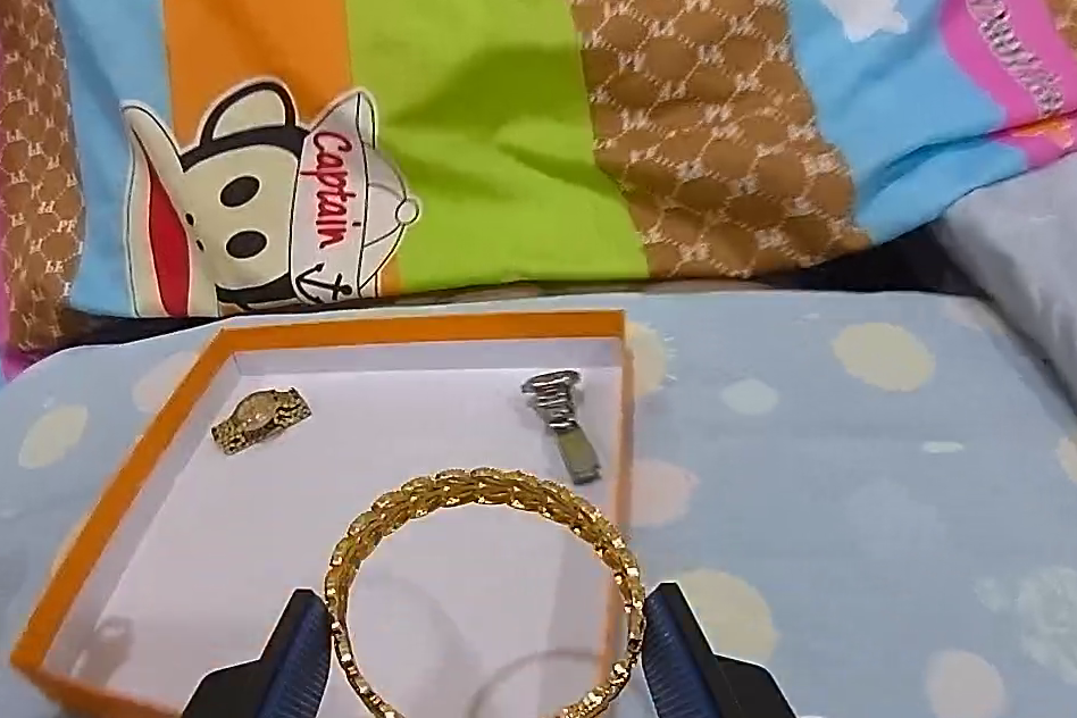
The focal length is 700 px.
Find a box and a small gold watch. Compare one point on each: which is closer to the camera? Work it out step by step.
Box: at (75, 567), depth ~ 24.3 cm
Small gold watch: at (263, 419), depth ~ 31.4 cm
Compare the depths: 24.3 < 31.4
Closer to the camera: box
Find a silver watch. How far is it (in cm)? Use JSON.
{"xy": [566, 425], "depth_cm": 28.3}
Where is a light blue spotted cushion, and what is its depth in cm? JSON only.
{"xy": [938, 578], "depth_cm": 20.5}
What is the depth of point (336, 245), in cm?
43.6
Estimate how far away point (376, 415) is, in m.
0.321
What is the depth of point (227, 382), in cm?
34.8
